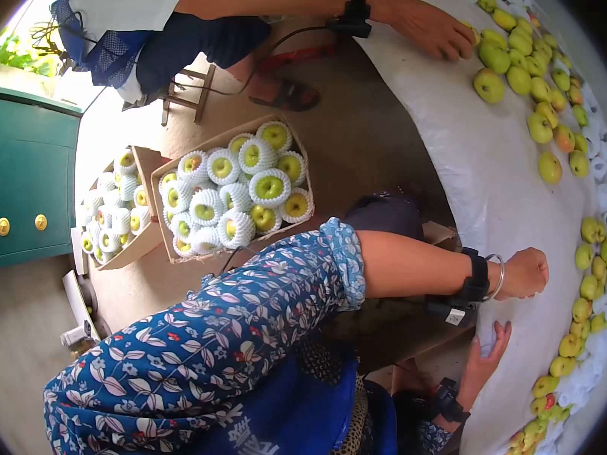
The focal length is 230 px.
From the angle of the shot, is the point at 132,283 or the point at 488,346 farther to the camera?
the point at 132,283

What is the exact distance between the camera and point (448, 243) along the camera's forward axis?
1.435ft

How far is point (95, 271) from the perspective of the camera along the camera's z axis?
36.09 inches

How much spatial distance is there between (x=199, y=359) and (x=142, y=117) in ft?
3.410

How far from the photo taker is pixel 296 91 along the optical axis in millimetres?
678

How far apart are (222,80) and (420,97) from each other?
79.1 centimetres

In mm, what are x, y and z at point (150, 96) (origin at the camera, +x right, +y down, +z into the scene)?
(-503, -446, 563)

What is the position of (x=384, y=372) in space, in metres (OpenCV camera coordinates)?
(0.296, 0.508, 0.674)

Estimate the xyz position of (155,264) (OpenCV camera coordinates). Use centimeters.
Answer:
(-62.4, 15.2, 83.3)

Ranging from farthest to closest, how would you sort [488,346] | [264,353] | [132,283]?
[132,283] > [488,346] > [264,353]

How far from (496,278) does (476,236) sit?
0.396ft

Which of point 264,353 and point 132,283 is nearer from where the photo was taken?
point 264,353

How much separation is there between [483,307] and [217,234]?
1.800 ft

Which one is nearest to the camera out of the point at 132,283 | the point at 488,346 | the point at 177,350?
the point at 177,350

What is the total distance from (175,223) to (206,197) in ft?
0.384

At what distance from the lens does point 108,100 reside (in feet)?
2.537

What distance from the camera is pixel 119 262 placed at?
696 mm

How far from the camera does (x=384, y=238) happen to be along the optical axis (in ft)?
0.734

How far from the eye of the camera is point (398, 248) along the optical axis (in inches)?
8.49

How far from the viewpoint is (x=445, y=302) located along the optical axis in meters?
0.225

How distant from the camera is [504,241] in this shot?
276 millimetres

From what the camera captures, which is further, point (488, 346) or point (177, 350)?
point (488, 346)

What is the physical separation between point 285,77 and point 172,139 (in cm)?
51.2
